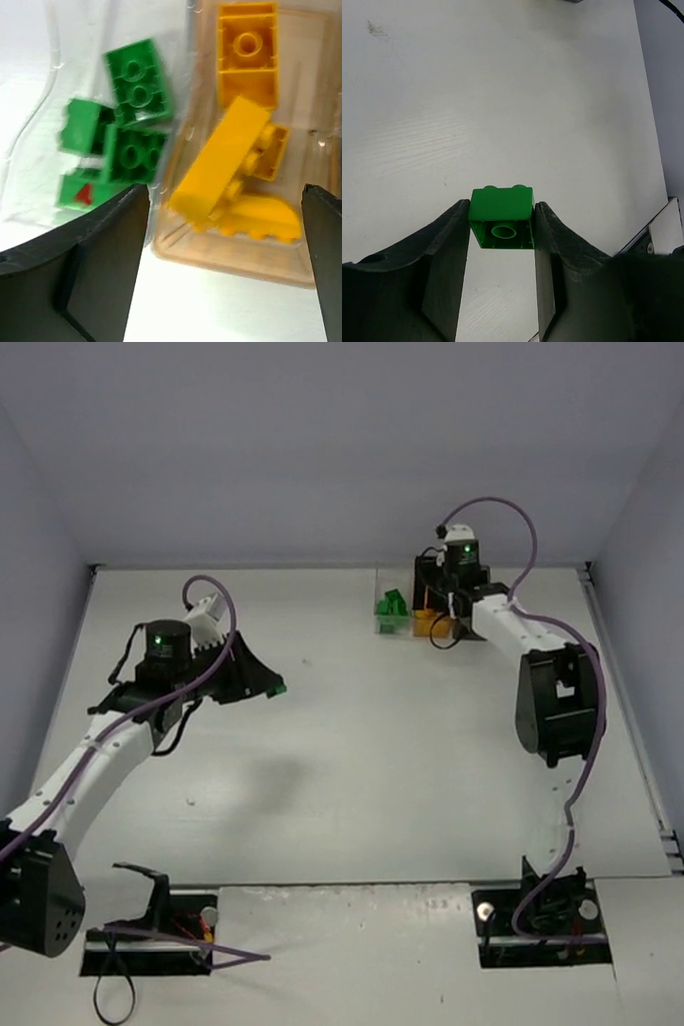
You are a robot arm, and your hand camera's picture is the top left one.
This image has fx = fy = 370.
Input: The orange box at <326, 28>, left of the hand or right of it?
Output: right
Input: Quick one: depth of the orange box at <326, 28>?
Output: 9.3 inches
